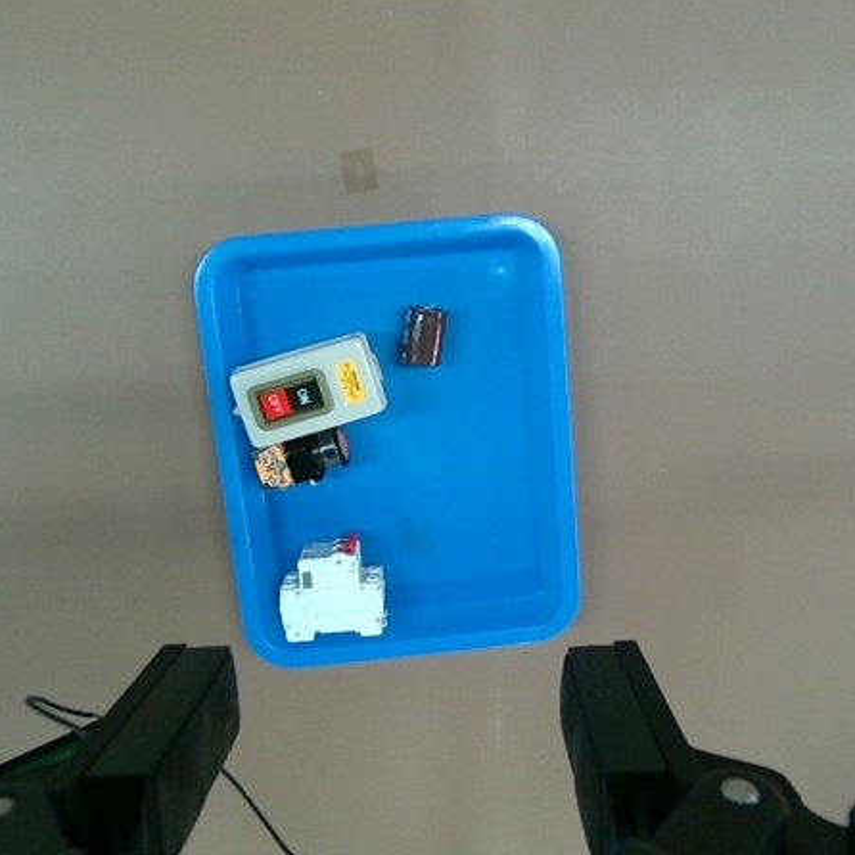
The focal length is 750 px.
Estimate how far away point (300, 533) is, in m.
0.59
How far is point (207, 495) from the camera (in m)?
0.58
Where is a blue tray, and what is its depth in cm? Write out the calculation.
Pixel: (455, 485)
Edge pixels: (373, 227), (411, 654)
Size in the image = √((411 − 373)² + (654 − 227)²) = 429 px
True size ≈ 32.9 cm
Depth = focal length × true size / size in the image = 750 × 32.9 / 429 = 57.5 cm
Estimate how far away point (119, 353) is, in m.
0.56
